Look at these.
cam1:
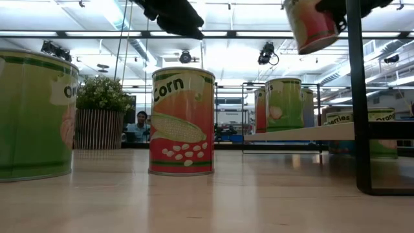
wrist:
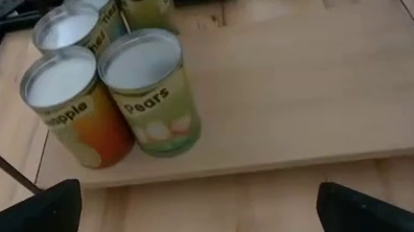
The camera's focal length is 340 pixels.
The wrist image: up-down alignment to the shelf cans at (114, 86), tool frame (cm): 0.7 up
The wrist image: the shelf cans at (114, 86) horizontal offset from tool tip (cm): 5.8 to the left
